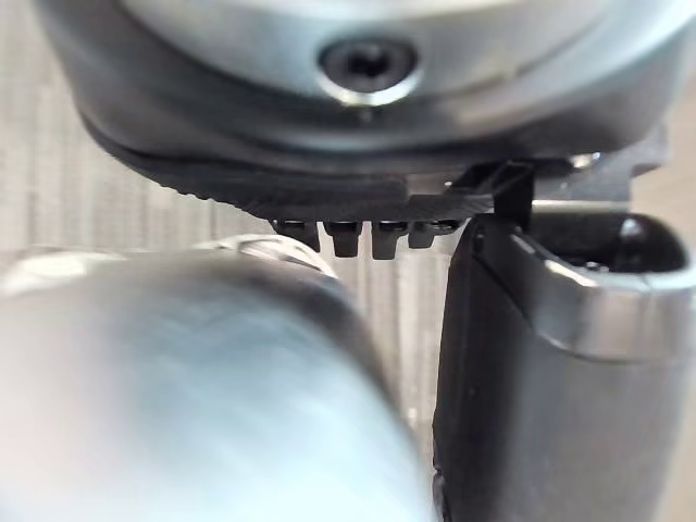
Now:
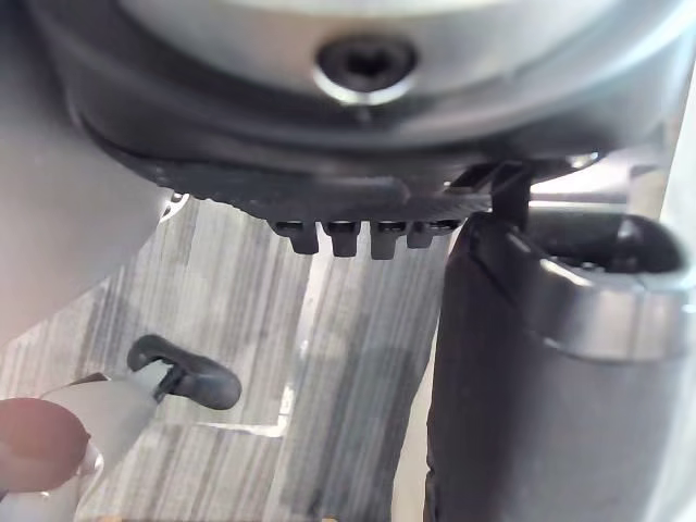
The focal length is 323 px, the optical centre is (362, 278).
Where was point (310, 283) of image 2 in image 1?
[402, 349]
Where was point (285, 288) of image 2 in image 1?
[380, 359]
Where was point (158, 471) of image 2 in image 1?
out of view
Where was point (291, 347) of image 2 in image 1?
[396, 413]
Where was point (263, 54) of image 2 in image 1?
moved
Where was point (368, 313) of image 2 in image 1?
hidden
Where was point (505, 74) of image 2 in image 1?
moved
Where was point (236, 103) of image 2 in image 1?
on the gripper
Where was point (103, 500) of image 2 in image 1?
out of view
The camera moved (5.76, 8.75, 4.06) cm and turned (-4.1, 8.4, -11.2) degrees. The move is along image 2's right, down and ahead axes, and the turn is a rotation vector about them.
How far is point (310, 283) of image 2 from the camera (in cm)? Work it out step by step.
Same point in image 1: (402, 349)
Lens distortion: small
With the camera's turn undone = (402, 349) rotated by (4.1, -8.4, 11.2) degrees = (342, 327)
Parallax in y = 327 - 283 = 44 px
Pixels from centre = 327 - 278 = 49 px
Depth = (focal length * move down - pixels from centre * move ahead) / parallax = (323 * 8.75 - 49 * 4.06) / 44 = (2826.25 - 198.94) / 44 = 2627.31 / 44 = 59.7 cm
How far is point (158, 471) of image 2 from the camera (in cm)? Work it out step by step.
Same point in image 1: out of view, so can't triangulate
Depth by eye ~ 60.4 cm
